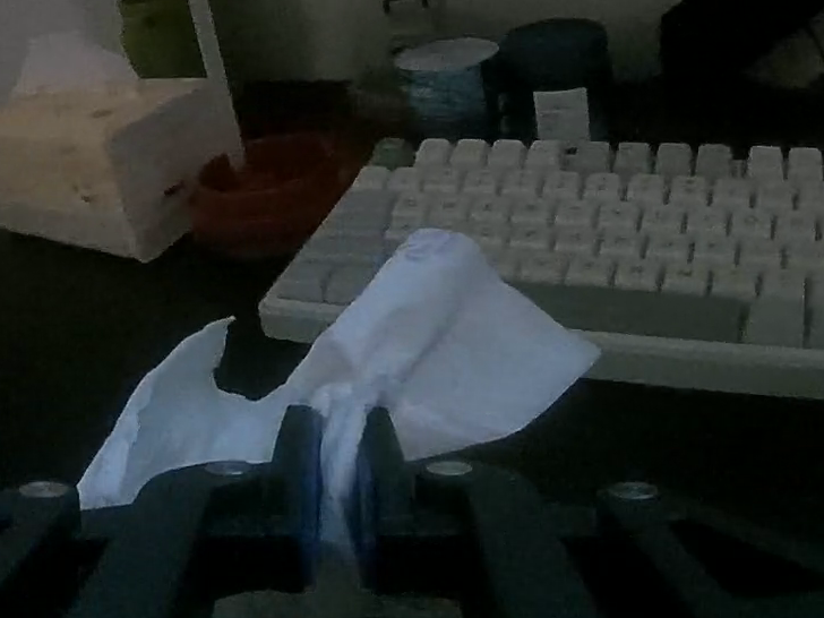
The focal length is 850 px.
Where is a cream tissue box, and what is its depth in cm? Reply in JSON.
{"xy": [97, 163], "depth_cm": 41.7}
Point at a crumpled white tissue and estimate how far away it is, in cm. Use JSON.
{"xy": [427, 343], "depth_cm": 15.1}
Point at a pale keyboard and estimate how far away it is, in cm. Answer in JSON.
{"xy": [676, 252], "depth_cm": 30.0}
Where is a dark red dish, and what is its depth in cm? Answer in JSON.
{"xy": [269, 196], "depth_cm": 41.3}
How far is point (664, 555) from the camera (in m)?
0.07
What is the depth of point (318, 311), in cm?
33.4
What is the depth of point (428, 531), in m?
0.09
